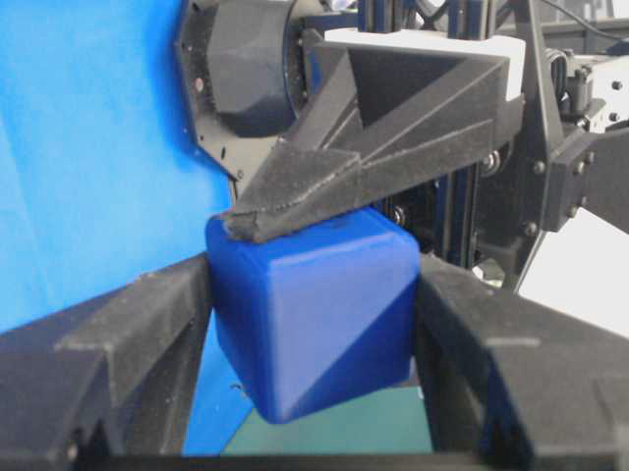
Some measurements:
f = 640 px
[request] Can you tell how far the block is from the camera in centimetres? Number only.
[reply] 13.5
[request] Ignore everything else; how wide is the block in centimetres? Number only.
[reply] 4.6
